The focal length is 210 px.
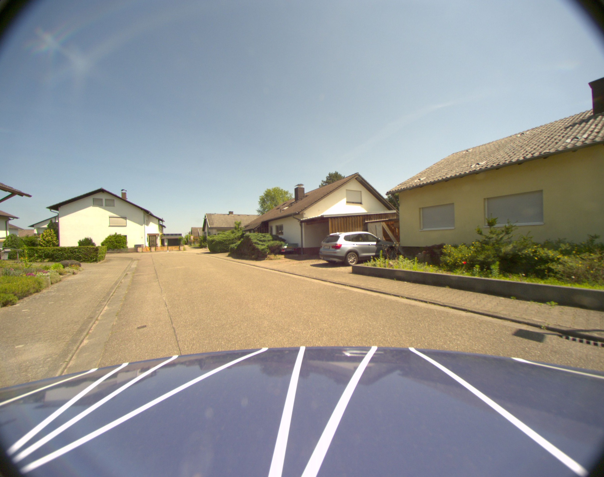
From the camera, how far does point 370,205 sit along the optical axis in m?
19.9

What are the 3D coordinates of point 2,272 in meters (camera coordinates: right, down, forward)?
(-10.94, 1.15, 7.72)

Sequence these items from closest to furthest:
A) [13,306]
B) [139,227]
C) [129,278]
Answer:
1. [13,306]
2. [129,278]
3. [139,227]

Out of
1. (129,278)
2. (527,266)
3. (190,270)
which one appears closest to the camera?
(527,266)

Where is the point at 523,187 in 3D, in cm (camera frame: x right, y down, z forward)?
(809, -197, 779)

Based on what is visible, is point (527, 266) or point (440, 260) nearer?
point (527, 266)

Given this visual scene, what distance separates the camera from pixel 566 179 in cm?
692

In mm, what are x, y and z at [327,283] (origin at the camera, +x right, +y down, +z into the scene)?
(865, 1523, 7601)

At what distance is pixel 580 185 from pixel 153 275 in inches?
673

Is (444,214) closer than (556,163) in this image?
No

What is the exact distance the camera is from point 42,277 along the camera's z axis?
7.70 meters

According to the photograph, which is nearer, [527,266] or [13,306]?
[13,306]

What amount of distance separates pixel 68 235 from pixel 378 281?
41265 millimetres

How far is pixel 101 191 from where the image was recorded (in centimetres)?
3083

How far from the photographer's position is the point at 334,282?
7.58 m

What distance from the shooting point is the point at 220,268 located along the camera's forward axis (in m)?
12.3

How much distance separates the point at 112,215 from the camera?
31.5 m

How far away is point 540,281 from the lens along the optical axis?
19.2 ft

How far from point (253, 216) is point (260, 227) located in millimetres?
23061

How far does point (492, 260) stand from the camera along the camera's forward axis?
6.11 m

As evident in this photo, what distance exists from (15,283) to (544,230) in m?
17.1

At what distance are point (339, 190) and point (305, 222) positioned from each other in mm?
4687

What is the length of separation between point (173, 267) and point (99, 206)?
92.0ft
